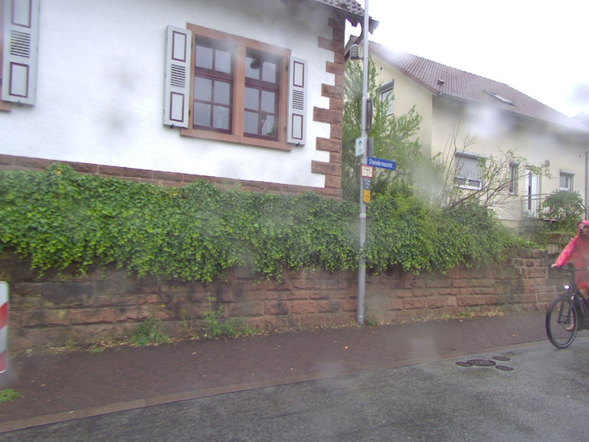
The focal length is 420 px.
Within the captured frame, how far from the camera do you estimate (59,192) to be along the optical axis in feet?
16.9

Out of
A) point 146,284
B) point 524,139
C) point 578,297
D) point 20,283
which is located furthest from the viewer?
point 524,139

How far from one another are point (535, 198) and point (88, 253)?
18377 millimetres

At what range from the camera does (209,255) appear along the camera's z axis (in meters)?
6.00

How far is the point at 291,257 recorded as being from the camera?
261 inches

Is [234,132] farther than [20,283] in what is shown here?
Yes

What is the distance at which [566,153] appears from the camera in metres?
19.2

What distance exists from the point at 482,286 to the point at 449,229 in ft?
5.22

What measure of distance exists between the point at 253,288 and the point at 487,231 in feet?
17.7

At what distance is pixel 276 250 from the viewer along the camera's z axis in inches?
257

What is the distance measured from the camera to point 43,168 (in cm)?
522

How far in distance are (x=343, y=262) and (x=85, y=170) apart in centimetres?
419

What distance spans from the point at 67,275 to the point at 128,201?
116 cm

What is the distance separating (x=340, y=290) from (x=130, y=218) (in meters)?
3.52

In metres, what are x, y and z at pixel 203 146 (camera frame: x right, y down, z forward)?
(-1.78, -1.39, 8.12)

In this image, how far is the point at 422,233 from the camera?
7.79 meters

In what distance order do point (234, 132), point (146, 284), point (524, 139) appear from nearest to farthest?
point (146, 284) → point (234, 132) → point (524, 139)

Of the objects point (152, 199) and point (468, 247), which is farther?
point (468, 247)

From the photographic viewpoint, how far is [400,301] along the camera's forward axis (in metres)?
7.63

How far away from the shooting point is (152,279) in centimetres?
559

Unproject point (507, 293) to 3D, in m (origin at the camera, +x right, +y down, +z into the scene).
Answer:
(4.66, 1.54, 9.19)

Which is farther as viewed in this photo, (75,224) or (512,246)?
(512,246)

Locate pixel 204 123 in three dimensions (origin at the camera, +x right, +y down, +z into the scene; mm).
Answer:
(-1735, -1807, 8083)
